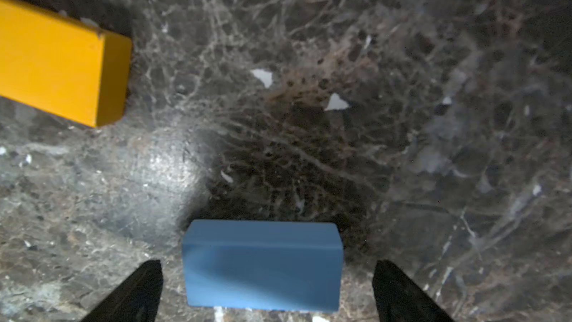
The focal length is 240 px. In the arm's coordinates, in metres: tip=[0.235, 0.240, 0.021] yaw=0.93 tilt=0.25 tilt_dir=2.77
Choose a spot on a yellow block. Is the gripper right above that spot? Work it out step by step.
Yellow block: at (0, 44)
Where the gripper would land: (266, 271)
Gap right in the image ≈ -0.083 m
Gap up in the image ≈ 0.079 m
Image right, in the arm's axes = (cos(yaw), sin(yaw)) = (cos(0.93), sin(0.93)) = (0.598, 0.802)
Image up, in the arm's axes = (-sin(yaw), cos(yaw)) = (-0.802, 0.598)
Move = gap right × image right + gap up × image up = -0.083 × (0.598, 0.802) + 0.079 × (-0.802, 0.598) = (-0.113, -0.019) m
Goal = tip + move = (0.235, 0.240) + (-0.113, -0.019) = (0.122, 0.221) m
Distance to move = √((-0.113)² + (-0.019)²) = 0.115 m
Lined up (within 0.02 m)? 0.115 ≥ 0.02, so no
